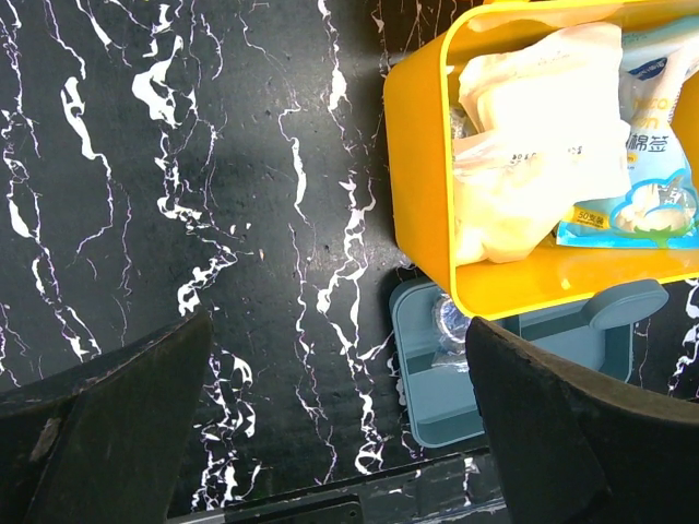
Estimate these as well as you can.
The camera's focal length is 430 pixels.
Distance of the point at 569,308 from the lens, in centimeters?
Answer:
roughly 39.2 cm
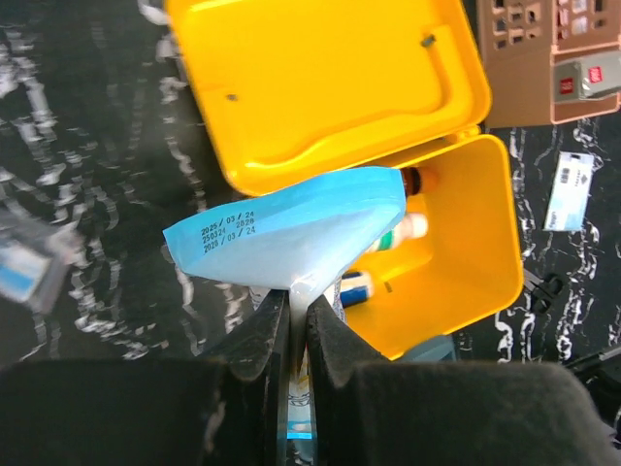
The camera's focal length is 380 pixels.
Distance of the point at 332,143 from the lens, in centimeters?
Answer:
roughly 28.2 cm
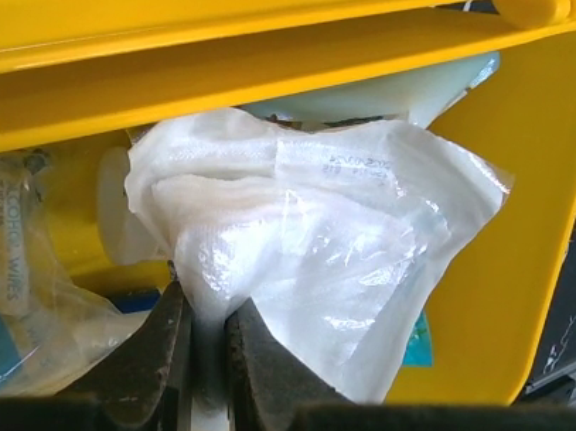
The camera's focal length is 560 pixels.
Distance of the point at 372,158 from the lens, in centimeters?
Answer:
roughly 14.5 cm
